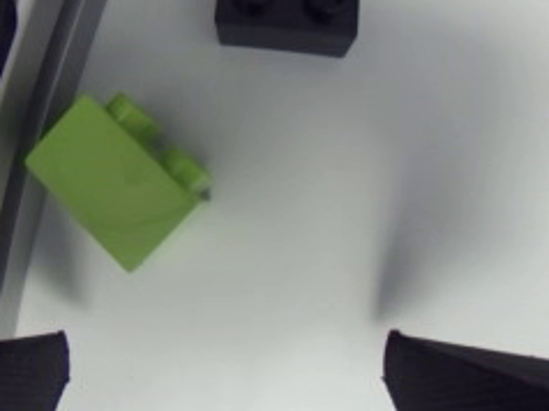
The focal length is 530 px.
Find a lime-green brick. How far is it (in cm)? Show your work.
Location: (128, 190)
Opposite edges: (62, 118), (172, 227)
Span in pixels = √((172 − 62)² + (227 − 118)²) = 155 px
Physical span ≈ 3.1 cm
Distance = focal length × physical span ÷ span in pixels = 530 × 3.1 ÷ 155 = 10.6 cm
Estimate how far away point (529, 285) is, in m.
0.126
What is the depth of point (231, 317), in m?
0.130
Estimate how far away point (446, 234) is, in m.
0.127
